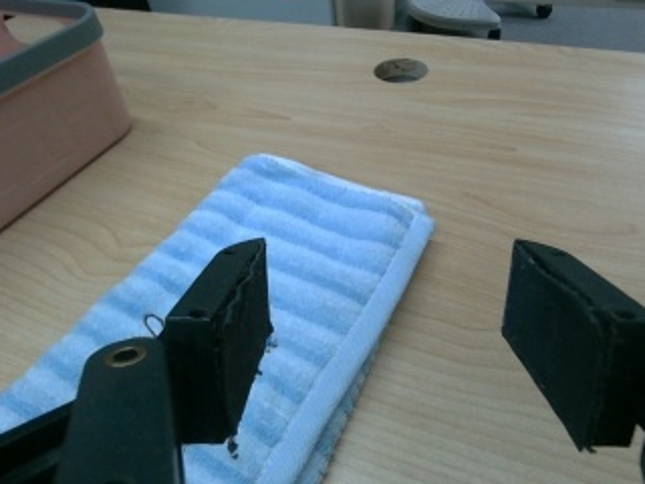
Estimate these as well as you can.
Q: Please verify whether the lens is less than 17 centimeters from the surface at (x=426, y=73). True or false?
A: false
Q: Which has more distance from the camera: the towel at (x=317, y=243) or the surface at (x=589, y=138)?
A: the surface at (x=589, y=138)
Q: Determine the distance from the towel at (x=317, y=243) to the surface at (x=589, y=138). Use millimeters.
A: 214 millimeters
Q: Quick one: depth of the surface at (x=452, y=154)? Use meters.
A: 0.300 meters
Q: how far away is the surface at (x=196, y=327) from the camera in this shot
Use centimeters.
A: 7.0 centimeters
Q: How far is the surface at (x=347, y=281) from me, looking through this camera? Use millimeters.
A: 210 millimeters
